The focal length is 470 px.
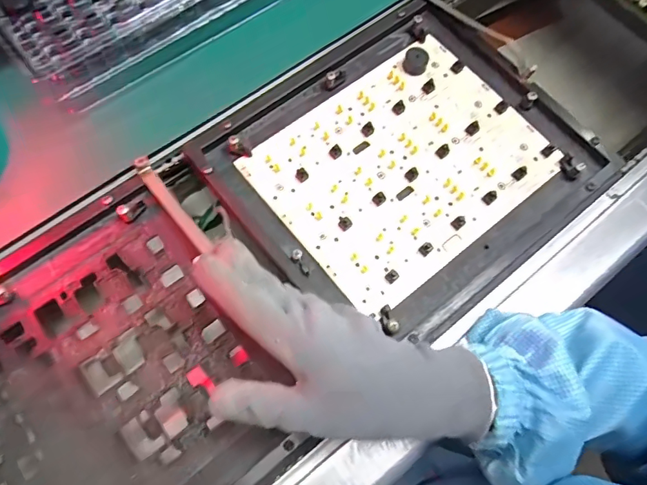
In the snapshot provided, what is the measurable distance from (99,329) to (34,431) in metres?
0.076

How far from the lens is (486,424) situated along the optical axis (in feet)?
0.838

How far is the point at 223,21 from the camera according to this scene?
0.404m

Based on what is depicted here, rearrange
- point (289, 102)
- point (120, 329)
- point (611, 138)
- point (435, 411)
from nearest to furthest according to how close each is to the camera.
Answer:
point (435, 411)
point (120, 329)
point (289, 102)
point (611, 138)

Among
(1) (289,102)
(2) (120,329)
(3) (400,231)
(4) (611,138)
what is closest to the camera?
(2) (120,329)

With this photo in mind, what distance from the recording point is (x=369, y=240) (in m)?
0.360

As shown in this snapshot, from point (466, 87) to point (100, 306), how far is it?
34.2 cm

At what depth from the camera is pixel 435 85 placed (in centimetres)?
40.9

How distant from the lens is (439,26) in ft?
1.407

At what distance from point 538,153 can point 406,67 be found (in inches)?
5.22

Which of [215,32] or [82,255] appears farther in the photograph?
[215,32]

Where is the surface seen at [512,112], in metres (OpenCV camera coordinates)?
(0.157, -0.108, 0.399)

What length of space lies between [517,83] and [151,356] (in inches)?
14.48

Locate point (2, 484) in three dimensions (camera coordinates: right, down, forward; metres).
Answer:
(-0.206, 0.155, 0.287)

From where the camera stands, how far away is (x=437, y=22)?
0.428m

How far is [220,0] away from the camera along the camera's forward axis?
388 millimetres

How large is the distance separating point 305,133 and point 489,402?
0.803ft

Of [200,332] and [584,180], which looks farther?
[584,180]

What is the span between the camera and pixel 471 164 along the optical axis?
386mm

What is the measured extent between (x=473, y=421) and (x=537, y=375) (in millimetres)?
46

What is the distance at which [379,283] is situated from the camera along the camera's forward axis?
34.8 centimetres

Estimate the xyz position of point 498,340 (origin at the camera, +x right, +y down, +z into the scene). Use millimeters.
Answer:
(110, 61, 295)

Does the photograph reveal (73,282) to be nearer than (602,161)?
Yes
